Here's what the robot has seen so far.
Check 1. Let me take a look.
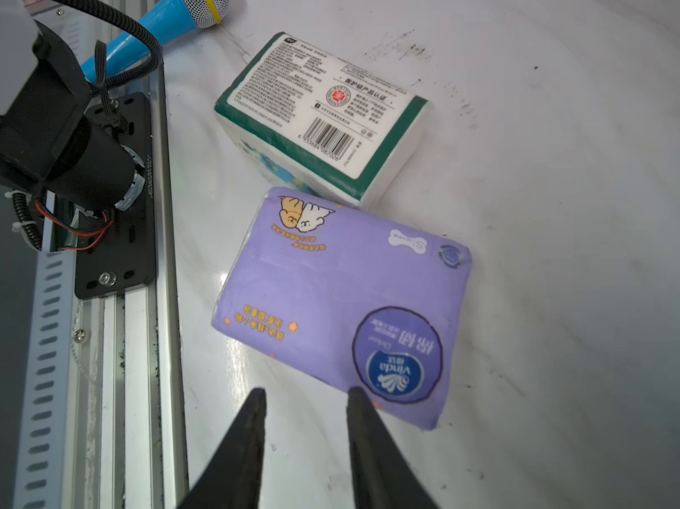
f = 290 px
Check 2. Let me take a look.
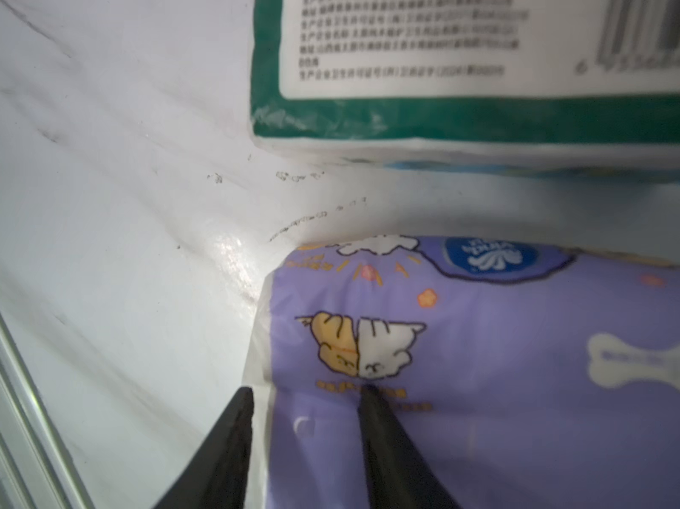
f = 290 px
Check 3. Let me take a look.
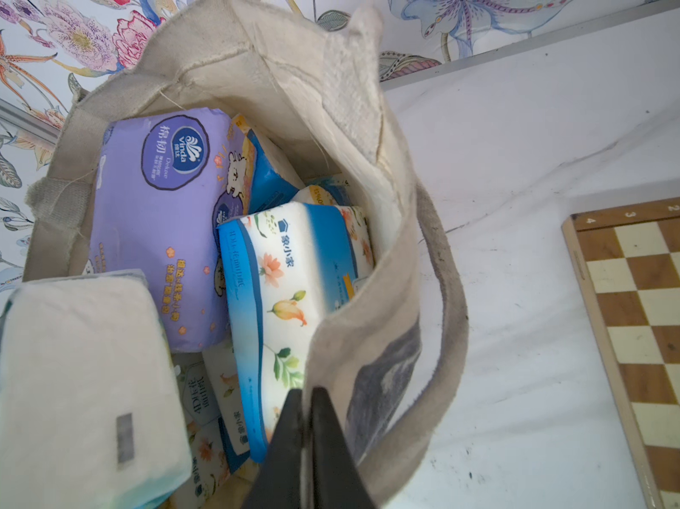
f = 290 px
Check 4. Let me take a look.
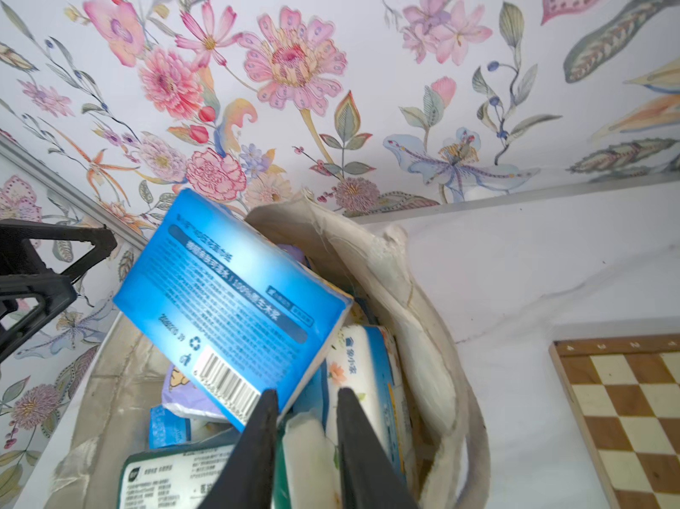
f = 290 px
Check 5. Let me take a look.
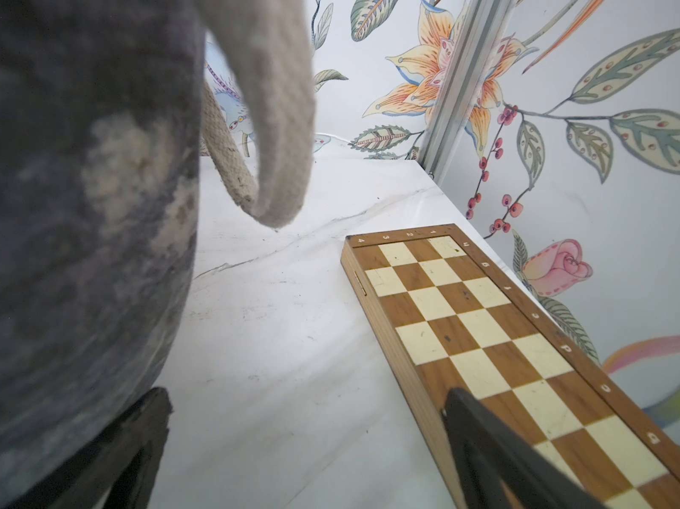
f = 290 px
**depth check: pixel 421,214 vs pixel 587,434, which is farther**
Looks like pixel 421,214.

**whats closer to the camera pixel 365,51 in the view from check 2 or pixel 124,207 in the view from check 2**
The nearer one is pixel 365,51 in the view from check 2.

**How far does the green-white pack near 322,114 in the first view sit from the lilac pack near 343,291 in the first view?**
Roughly 4.6 inches in a straight line.

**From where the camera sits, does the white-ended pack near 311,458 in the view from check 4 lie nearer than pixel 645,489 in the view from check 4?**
Yes.

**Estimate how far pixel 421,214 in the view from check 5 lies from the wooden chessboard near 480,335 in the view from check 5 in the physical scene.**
Just about 7.3 inches.

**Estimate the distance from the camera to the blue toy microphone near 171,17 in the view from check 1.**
It's about 10.6 inches away.

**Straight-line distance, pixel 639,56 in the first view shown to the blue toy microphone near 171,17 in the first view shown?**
About 17.2 inches apart.

